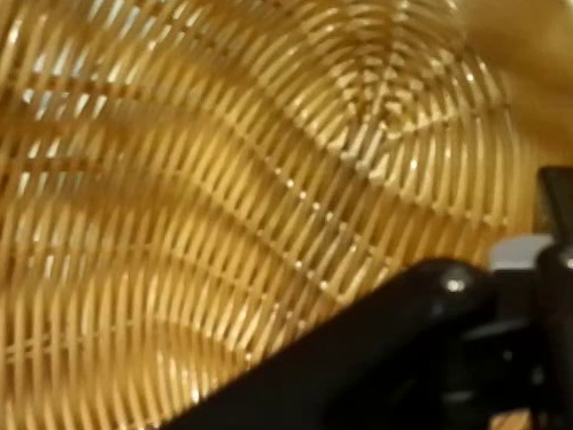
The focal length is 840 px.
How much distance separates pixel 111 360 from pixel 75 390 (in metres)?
0.01

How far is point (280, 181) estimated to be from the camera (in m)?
0.24

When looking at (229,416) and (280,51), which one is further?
(280,51)

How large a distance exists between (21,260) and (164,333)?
42 mm

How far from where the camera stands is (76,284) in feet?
0.80

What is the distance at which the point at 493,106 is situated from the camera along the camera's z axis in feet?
0.68

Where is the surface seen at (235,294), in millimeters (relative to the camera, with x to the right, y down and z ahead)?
(-13, 22, 248)

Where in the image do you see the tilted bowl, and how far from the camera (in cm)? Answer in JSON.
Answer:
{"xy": [254, 105], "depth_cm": 24.3}

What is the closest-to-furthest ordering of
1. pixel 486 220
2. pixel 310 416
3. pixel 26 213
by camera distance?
1. pixel 310 416
2. pixel 486 220
3. pixel 26 213

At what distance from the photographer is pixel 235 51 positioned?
0.23 metres

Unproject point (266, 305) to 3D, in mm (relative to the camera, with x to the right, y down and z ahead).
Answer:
(-5, 25, 246)

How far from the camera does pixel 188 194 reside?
0.811 ft

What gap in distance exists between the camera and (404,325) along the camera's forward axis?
0.11 m

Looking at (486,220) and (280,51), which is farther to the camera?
(280,51)

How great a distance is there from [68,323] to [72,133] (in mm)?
50

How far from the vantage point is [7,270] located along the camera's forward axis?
0.773ft

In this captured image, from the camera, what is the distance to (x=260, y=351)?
0.805ft
